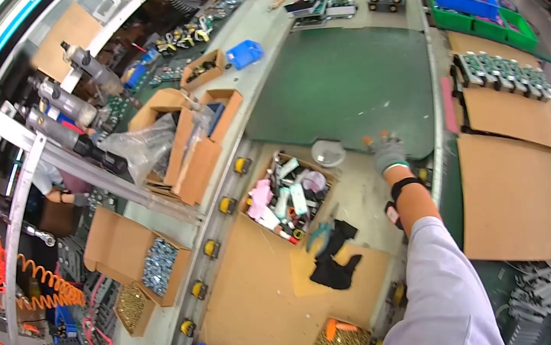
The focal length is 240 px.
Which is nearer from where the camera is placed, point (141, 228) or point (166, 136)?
point (166, 136)

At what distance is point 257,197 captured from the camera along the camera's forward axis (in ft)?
2.333

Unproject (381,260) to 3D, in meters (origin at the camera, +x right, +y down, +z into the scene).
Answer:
(0.276, 0.222, 0.537)

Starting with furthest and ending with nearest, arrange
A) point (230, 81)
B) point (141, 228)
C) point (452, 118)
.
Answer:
point (230, 81)
point (141, 228)
point (452, 118)

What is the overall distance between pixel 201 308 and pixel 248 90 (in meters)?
0.817

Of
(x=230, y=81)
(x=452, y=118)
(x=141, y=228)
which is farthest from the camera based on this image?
(x=230, y=81)

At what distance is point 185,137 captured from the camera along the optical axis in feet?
1.960

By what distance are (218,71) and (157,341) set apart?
3.746 ft

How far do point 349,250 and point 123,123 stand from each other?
156.2 cm

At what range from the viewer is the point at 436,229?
270 mm

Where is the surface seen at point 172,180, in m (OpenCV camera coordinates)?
(-0.271, 0.018, 0.580)

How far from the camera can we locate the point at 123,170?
0.416 m

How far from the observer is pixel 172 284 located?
0.637m

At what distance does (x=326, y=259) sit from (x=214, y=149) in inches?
19.13

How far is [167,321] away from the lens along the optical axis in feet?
1.981

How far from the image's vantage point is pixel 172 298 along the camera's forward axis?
620mm

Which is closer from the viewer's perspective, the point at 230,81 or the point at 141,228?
the point at 141,228

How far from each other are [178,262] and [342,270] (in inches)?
19.23

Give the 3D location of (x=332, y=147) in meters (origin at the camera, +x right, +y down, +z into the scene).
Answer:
(0.177, -0.081, 0.726)

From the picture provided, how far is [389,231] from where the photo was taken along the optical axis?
0.563 meters

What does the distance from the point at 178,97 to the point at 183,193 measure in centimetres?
48.9

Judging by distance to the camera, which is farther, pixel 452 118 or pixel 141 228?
pixel 141 228

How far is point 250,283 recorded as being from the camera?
2.082ft
